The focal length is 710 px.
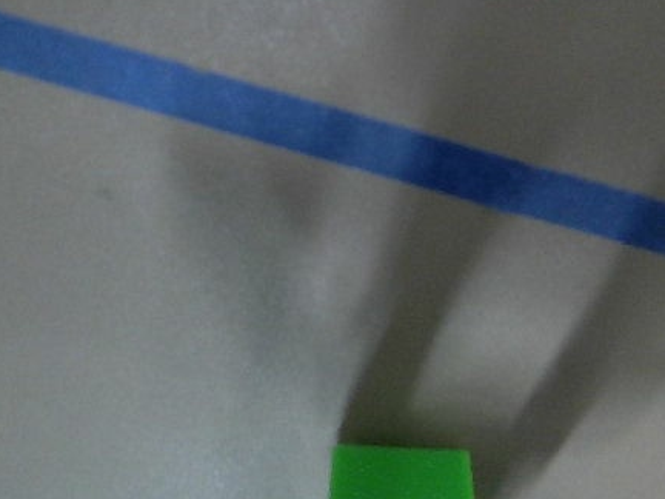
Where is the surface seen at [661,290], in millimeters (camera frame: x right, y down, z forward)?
(60, 7, 130)

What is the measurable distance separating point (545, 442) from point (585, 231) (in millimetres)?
58

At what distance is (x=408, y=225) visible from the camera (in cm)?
12.7

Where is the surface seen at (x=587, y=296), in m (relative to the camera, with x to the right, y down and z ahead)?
(0.048, 0.009, 0.133)

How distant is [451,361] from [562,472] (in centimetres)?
4.4

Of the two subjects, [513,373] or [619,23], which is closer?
[619,23]

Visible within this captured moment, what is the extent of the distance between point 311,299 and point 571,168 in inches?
2.16

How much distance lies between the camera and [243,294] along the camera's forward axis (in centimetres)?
14.2

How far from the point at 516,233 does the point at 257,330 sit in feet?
0.185

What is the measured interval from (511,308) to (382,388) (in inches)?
1.38

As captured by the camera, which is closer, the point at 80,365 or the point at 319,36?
the point at 319,36

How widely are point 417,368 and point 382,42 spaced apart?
0.071 m

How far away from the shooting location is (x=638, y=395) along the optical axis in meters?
0.147

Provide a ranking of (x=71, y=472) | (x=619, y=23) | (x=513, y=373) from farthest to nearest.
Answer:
(x=71, y=472), (x=513, y=373), (x=619, y=23)

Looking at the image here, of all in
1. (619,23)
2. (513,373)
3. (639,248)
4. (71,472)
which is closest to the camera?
(619,23)

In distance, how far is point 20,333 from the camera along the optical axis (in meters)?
0.157

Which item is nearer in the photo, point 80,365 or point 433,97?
point 433,97

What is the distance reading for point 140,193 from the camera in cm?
13.0

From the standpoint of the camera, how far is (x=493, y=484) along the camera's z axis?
0.171 meters

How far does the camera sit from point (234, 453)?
17.5 centimetres

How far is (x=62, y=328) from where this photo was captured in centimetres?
15.4

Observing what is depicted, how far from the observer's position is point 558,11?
0.102m

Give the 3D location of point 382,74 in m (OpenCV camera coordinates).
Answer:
(0.008, -0.027, 0.111)
